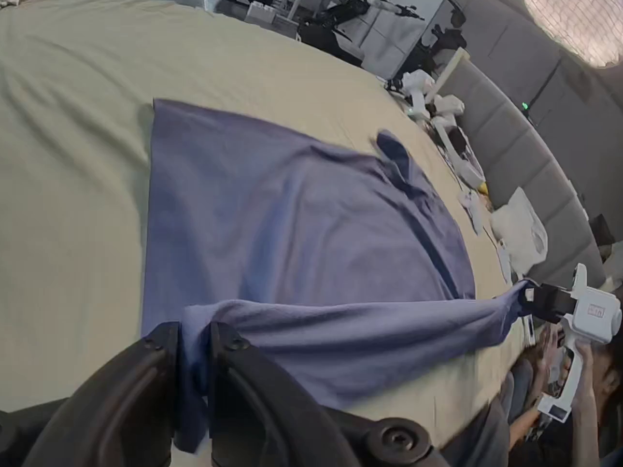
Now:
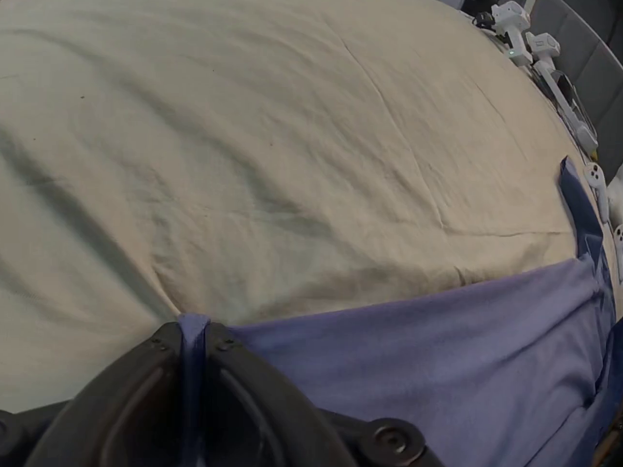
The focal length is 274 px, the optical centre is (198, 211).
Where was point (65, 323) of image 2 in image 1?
[117, 182]
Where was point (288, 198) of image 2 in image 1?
[202, 156]
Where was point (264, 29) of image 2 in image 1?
[206, 87]
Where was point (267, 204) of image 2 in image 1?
[194, 156]
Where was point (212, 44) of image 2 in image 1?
[179, 91]
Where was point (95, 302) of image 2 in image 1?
[130, 176]
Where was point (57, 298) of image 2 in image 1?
[113, 174]
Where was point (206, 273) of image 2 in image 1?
[171, 172]
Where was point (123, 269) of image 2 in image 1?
[141, 167]
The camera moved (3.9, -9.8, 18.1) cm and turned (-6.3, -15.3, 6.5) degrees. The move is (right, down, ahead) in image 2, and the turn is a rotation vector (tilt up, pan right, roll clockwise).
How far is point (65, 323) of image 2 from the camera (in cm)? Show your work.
Same point in image 1: (117, 182)
Lens distortion: too large to triangulate
Estimated depth ≈ 9.3 cm
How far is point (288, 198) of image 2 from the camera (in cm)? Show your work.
Same point in image 1: (202, 156)
Lens distortion: small
With the camera's turn undone = (202, 156) rotated by (6.3, 15.3, -6.5) degrees = (270, 116)
Parallax in y = 116 - 198 = -82 px
Pixels from centre = 116 - 211 = -95 px
Depth = (focal length × move down - pixels from centre × move ahead) / parallax = (274 × (-9.8) - (-95) × 18.1) / (-82) = (-2685.2 - (-1719.5)) / (-82) = -965.7 / (-82) = 11.8 cm
